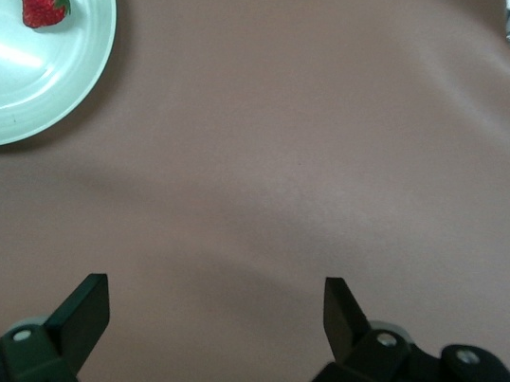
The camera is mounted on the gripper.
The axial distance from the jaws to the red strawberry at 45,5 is 11.4 centimeters.
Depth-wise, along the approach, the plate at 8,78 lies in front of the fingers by 12.2 centimeters.
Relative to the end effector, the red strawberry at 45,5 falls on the left.
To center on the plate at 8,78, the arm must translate left.
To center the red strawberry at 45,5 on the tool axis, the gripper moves 13.0 centimeters left and 16.4 centimeters up.
